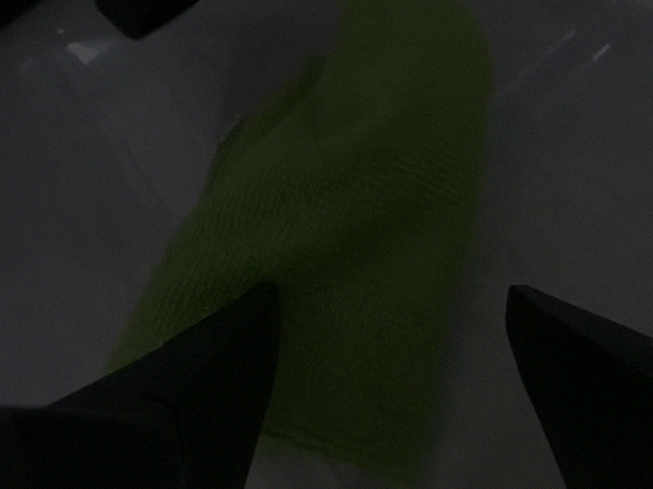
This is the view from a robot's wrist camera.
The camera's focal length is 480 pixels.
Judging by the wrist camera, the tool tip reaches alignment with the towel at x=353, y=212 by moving up.
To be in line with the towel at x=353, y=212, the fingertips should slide 0.4 in left.
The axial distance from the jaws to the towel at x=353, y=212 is 0.7 in.
